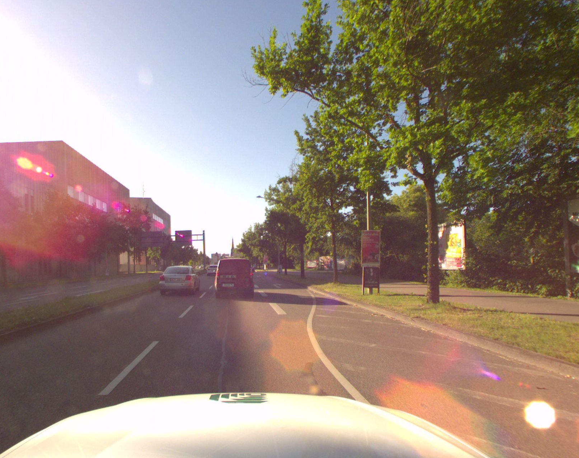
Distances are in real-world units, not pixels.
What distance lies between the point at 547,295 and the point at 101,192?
7255cm

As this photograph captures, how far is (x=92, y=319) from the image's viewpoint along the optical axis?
8970 millimetres

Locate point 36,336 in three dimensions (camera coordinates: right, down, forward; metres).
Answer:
(-5.42, 2.24, 6.49)

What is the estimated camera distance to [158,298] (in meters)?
14.9

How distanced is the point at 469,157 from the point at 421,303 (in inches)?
200

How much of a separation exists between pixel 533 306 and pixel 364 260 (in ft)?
20.5

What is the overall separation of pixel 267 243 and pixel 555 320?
196 feet

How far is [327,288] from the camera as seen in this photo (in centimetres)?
1869

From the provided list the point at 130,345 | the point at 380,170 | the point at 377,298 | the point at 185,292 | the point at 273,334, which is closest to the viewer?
the point at 130,345

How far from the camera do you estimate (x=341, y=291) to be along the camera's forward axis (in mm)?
16476

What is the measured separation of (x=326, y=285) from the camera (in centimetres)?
2006

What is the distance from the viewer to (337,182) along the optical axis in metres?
18.5

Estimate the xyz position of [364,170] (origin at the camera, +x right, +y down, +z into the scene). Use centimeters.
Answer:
(184, -144, 953)

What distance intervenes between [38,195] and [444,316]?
52306mm

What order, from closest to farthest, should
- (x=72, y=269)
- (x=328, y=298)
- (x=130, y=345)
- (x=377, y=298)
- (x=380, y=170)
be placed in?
1. (x=130, y=345)
2. (x=380, y=170)
3. (x=377, y=298)
4. (x=328, y=298)
5. (x=72, y=269)

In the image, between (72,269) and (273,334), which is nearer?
(273,334)

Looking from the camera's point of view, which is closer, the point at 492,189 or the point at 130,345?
the point at 130,345

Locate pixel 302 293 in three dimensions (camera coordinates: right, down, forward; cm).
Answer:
(53, 316, 1713)

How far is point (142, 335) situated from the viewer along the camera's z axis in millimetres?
6854

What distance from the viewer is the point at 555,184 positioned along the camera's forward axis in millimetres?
15099

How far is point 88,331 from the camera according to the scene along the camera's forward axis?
23.8ft

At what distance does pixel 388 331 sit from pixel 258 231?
201 feet

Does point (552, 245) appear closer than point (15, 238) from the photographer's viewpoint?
Yes
